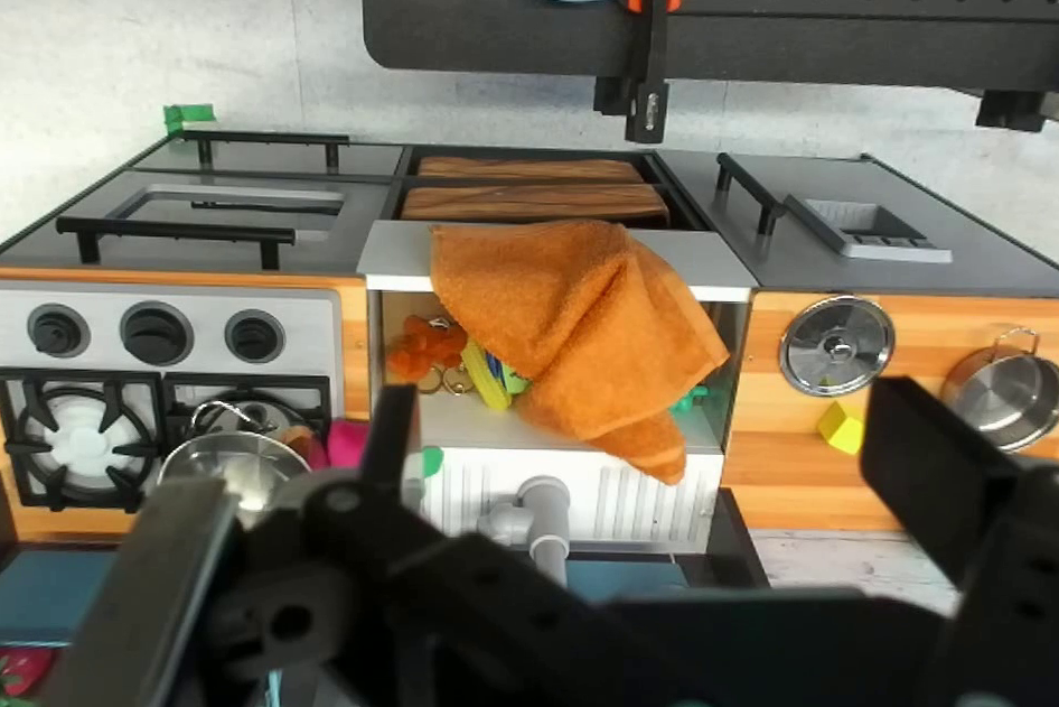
width of the silver lid at column 836, row 345 - 0.10 m
the silver lid at column 836, row 345 / the orange towel at column 558, row 291 distance - 0.26 m
